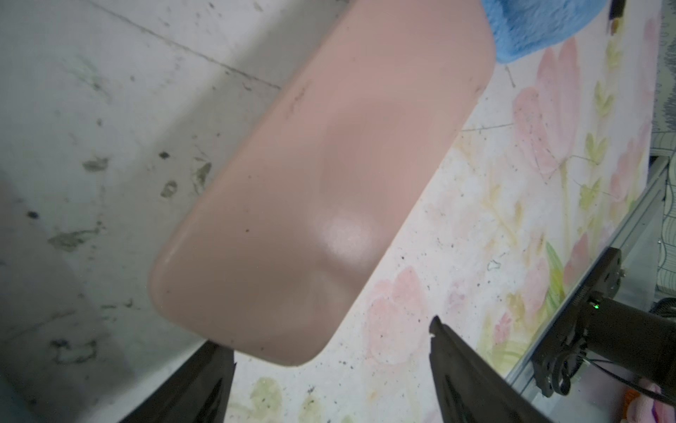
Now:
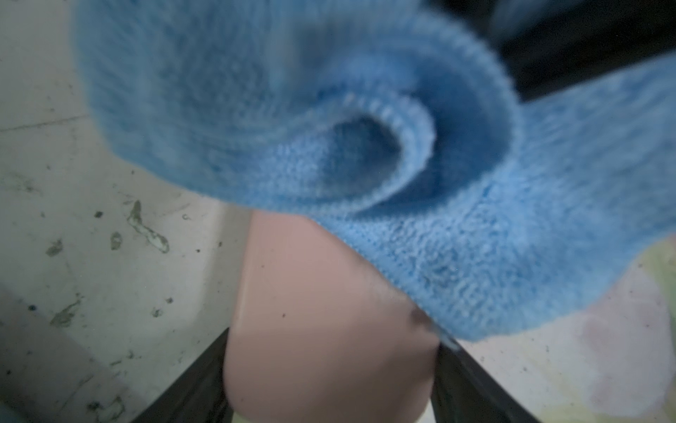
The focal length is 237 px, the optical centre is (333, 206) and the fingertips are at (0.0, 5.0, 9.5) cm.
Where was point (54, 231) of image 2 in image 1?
[105, 146]
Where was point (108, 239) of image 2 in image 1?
[163, 184]
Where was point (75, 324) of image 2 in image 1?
[80, 252]
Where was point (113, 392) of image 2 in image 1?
[90, 335]
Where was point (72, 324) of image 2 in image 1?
[76, 251]
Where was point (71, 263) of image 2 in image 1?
[108, 188]
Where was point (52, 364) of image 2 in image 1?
[28, 285]
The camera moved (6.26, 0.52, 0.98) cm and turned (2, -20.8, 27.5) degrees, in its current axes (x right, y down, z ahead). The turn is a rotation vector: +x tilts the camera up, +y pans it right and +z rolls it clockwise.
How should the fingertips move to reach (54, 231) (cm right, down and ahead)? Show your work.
Match in image 1: (105, 146)
Lens distortion: small
Corrected for the turn = (105, 146) rotated by (-2, 20.8, -27.5) degrees = (230, 236)
Parallax in x = 230 - 54 = 176 px
Pixels from centre = 230 - 333 = -103 px
Depth = (focal length * move right - pixels from centre * move ahead) / parallax = (237 * 6.26 - (-103) * 0.98) / 176 = (1483.62 - (-100.94)) / 176 = 1584.56 / 176 = 9.0 cm
Right of the camera = (x - centre x) * depth / focal length = (54 - 333) * 9.0 / 237 = -10.6 cm
Down from the camera = (y - centre y) * depth / focal length = (231 - 206) * 9.0 / 237 = 0.9 cm
Offset = (right, down, depth) - fingertips = (-10.6, 0.9, 9.0) - (0.0, 5.0, 9.5) = (-10.6, -4.1, -0.5) cm
Between the fingers? no
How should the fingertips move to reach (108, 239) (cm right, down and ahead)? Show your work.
Match in image 1: (163, 184)
Lens distortion: small
Corrected for the turn = (163, 184) rotated by (-2, 20.8, -27.5) degrees = (276, 245)
Parallax in x = 276 - 108 = 168 px
Pixels from centre = 276 - 333 = -57 px
Depth = (focal length * move right - pixels from centre * move ahead) / parallax = (237 * 6.26 - (-57) * 0.98) / 168 = (1483.62 - (-55.86)) / 168 = 1539.48 / 168 = 9.2 cm
Right of the camera = (x - centre x) * depth / focal length = (108 - 333) * 9.2 / 237 = -8.7 cm
Down from the camera = (y - centre y) * depth / focal length = (239 - 206) * 9.2 / 237 = 1.3 cm
Offset = (right, down, depth) - fingertips = (-8.7, 1.3, 9.2) - (0.0, 5.0, 9.5) = (-8.7, -3.7, -0.3) cm
Between the fingers? no
